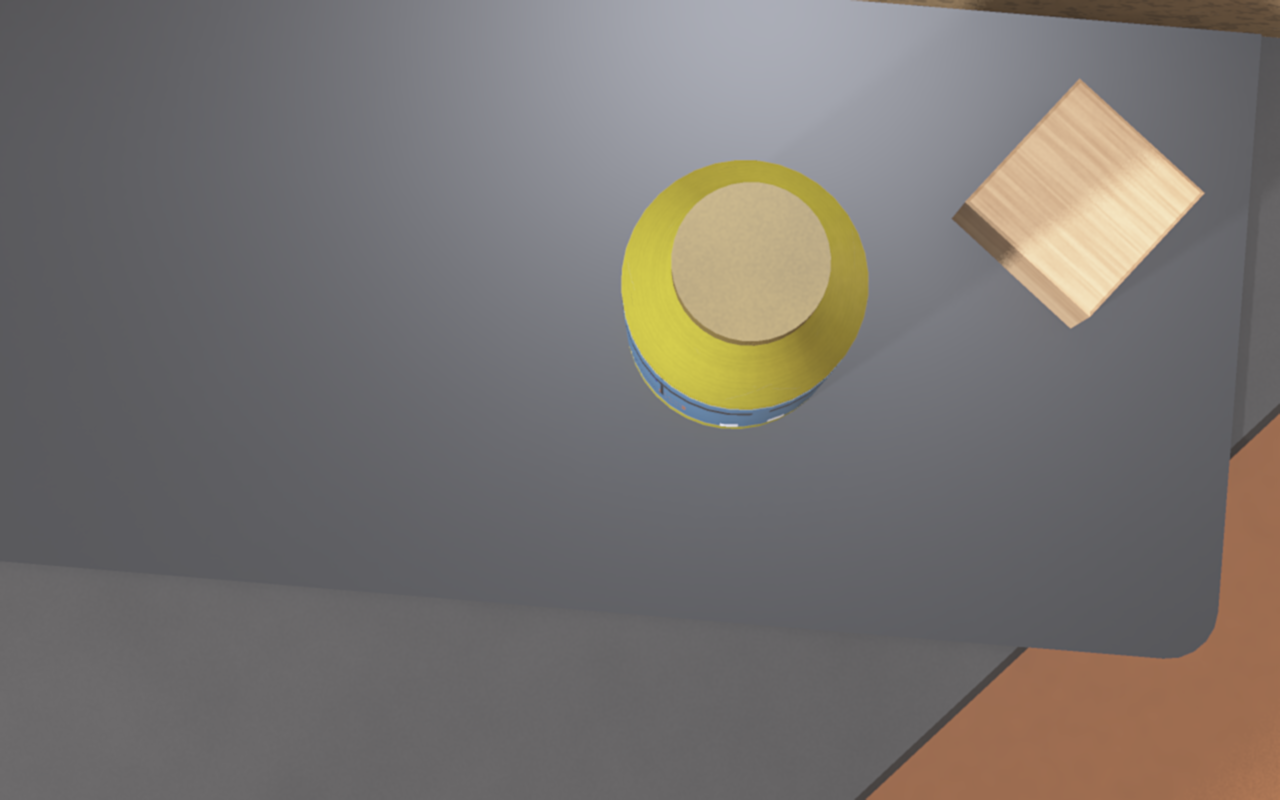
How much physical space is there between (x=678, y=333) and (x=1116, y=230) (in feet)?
0.441

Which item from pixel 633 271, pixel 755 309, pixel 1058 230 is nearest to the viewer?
pixel 755 309

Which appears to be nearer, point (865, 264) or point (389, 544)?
point (865, 264)

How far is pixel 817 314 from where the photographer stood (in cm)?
66.8

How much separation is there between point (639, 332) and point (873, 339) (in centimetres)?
12.3

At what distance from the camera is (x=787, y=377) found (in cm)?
68.1

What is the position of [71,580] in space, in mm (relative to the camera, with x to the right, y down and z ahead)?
(-132, 42, 799)

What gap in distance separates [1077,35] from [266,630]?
235 millimetres

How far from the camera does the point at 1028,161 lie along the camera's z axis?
30.01 inches

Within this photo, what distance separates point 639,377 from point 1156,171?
129 millimetres

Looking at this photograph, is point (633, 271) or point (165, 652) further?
point (165, 652)

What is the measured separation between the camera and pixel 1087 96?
0.763 meters

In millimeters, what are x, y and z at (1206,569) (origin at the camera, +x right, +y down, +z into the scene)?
(131, 39, 795)

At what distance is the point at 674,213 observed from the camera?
0.677 m

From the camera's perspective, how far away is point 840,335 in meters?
0.683

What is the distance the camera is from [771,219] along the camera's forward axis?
645 mm

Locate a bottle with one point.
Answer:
(742, 292)

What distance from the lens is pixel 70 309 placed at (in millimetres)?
800
